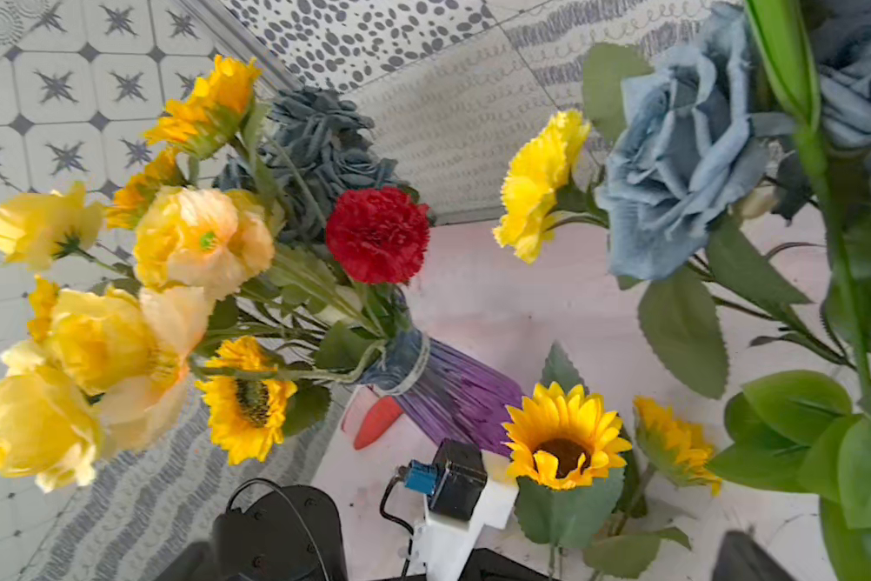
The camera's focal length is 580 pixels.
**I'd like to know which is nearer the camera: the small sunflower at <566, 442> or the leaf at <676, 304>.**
The leaf.

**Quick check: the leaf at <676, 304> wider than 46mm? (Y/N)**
N.

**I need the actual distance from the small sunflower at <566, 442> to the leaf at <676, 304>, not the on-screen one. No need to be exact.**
0.14m.

